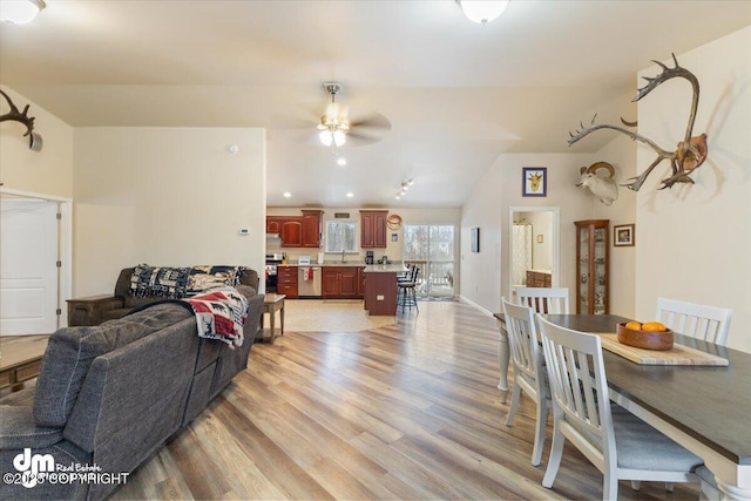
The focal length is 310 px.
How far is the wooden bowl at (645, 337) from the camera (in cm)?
162.4
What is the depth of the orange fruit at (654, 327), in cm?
167.2
